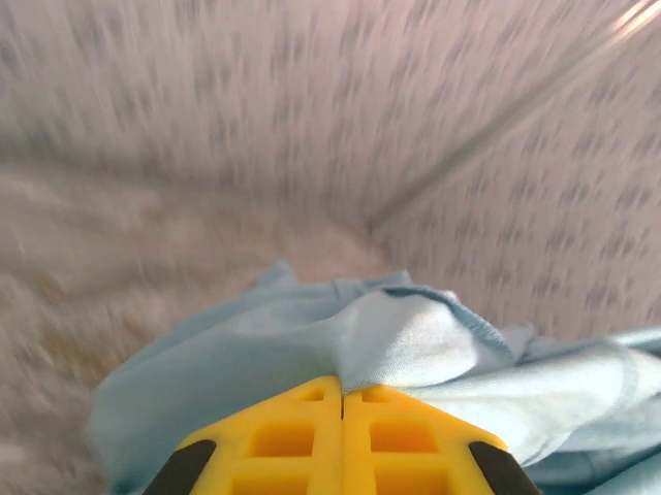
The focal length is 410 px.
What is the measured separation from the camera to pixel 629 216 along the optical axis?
662 millimetres

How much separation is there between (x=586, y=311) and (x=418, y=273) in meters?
0.323

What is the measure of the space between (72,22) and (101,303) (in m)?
0.244

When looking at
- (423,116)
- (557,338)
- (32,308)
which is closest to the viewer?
(32,308)

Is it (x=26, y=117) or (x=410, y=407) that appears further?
(x=26, y=117)

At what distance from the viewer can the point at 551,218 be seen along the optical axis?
73.3 cm

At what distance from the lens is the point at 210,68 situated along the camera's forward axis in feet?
1.381

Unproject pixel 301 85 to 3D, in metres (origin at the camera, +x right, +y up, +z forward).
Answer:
(-0.042, 0.200, 0.495)

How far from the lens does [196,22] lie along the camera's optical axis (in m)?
0.373

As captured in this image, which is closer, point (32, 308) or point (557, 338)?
point (32, 308)

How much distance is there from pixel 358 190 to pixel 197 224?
1.184 feet

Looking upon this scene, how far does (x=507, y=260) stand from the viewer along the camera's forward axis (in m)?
0.778

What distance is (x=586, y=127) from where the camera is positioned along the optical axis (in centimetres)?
70.2

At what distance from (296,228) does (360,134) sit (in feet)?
0.615

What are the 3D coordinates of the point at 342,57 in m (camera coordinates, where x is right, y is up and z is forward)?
(0.008, 0.230, 0.486)

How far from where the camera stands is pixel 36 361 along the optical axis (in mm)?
319

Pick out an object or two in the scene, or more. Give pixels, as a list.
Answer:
- stitched hem (460, 312)

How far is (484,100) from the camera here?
71.2 centimetres
